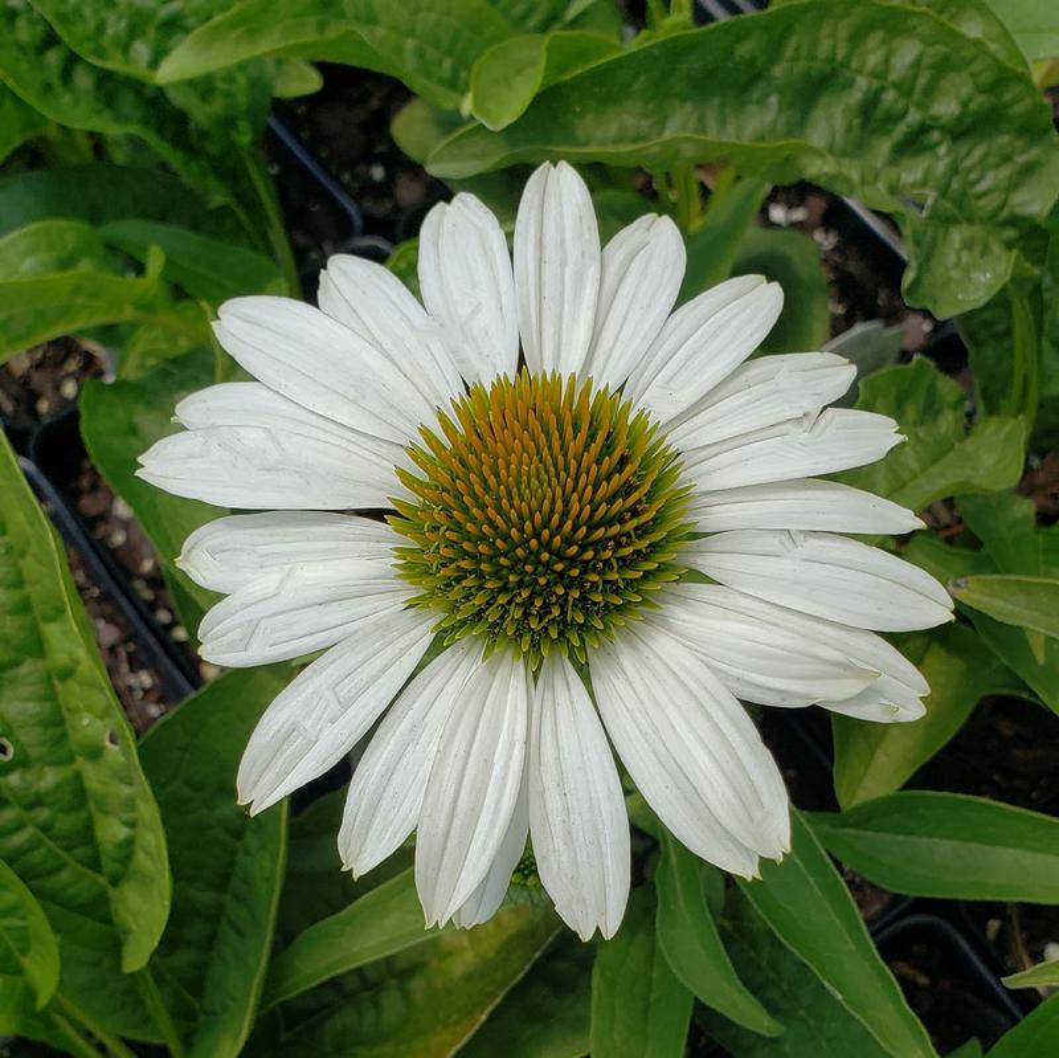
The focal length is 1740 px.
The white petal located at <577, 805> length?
Approximately 3 cm.
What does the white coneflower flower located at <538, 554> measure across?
Approximately 9 cm.
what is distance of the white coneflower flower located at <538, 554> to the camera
Approximately 20 cm.
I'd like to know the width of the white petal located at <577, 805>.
Approximately 1 cm.
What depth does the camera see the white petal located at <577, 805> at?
Approximately 18 cm.
